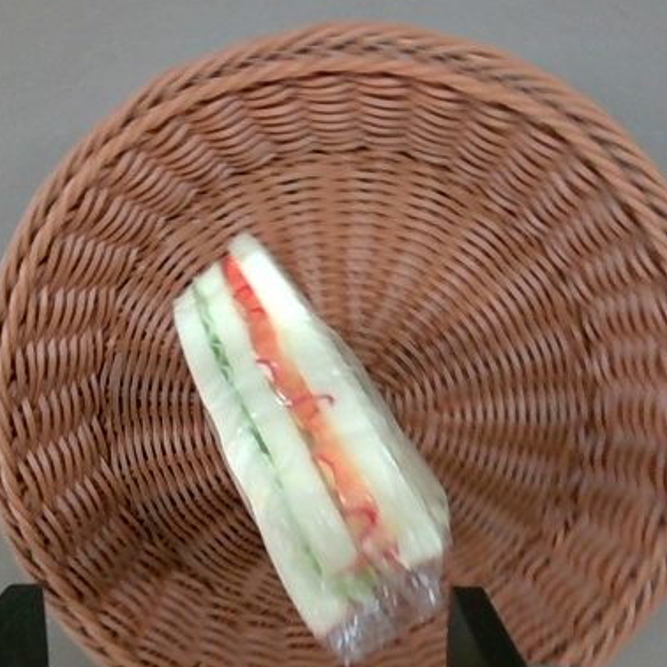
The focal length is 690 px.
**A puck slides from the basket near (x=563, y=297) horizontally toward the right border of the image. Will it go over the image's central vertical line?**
no

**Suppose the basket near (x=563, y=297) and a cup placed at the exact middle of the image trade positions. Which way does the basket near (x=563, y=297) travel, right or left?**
left

